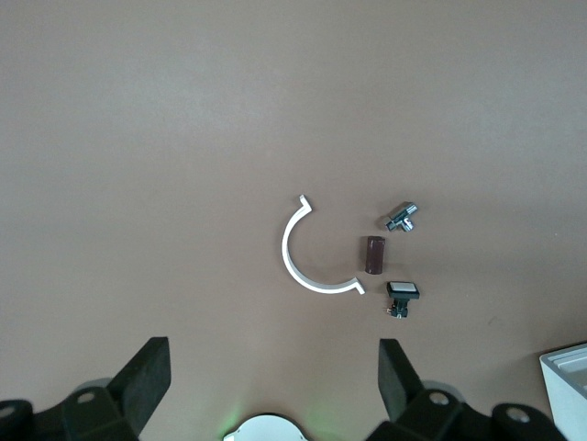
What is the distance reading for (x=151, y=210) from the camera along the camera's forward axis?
62.9cm

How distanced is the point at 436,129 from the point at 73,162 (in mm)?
618

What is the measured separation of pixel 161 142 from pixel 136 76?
11.2 cm

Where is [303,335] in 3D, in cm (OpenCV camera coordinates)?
(1.3, 20.9, 66.9)

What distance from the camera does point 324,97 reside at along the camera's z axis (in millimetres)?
572

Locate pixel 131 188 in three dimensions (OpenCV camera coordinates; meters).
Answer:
(-0.289, -0.062, 0.622)

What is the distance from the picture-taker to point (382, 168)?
592mm

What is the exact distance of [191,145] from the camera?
60.0 centimetres

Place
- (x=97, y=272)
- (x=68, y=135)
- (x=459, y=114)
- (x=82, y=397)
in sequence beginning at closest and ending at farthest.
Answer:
(x=82, y=397), (x=459, y=114), (x=68, y=135), (x=97, y=272)

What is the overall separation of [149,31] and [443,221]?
1.886 feet

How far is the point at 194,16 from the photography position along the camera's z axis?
0.554 m

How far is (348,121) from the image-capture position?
57.8 centimetres

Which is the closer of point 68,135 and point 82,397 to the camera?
point 82,397

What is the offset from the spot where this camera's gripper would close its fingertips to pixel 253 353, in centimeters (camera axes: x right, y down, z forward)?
(-7.2, 18.5, 51.8)

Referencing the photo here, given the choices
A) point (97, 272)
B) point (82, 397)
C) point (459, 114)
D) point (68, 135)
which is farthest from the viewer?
point (97, 272)

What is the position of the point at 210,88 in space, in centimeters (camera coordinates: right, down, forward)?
(-14.0, -22.1, 57.7)

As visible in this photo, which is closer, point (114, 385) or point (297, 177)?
point (114, 385)

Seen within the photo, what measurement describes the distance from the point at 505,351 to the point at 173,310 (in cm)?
62.6

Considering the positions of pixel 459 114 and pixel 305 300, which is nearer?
pixel 459 114

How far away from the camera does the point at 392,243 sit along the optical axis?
621mm

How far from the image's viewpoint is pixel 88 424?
9.5cm

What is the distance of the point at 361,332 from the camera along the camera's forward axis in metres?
0.662

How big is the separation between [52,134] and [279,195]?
40.4cm

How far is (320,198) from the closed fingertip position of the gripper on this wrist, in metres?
0.461

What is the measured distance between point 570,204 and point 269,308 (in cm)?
54.8

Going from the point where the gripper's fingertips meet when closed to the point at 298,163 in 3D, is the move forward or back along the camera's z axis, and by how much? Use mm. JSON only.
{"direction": "forward", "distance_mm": 433}

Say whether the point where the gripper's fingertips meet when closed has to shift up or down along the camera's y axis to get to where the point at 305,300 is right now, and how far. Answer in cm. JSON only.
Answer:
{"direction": "down", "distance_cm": 7.8}
